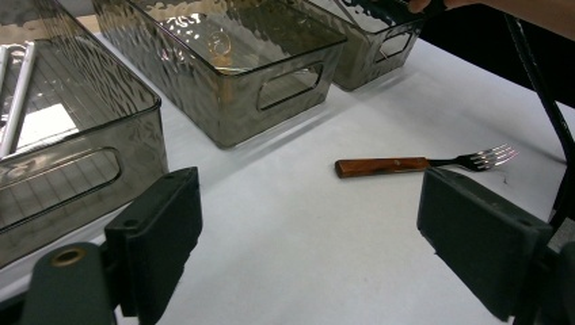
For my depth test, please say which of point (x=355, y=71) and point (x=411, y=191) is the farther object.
Point (x=355, y=71), by depth.
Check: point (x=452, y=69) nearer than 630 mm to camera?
yes
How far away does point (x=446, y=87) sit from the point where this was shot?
I'd estimate 430 mm.
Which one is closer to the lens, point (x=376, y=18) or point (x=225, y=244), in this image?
It's point (x=225, y=244).
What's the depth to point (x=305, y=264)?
Somewhere near 206 mm.
